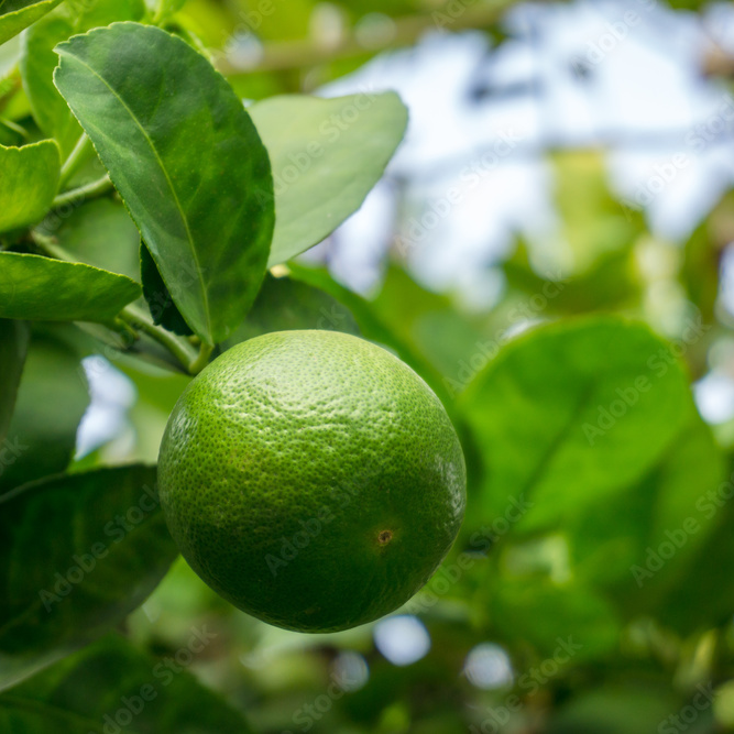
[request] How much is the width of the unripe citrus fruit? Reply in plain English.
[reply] Around 48 millimetres across.
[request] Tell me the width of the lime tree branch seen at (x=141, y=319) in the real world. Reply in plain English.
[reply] Roughly 4 millimetres.
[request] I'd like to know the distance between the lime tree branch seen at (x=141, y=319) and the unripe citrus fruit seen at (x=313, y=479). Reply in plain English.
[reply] I get 49 millimetres.
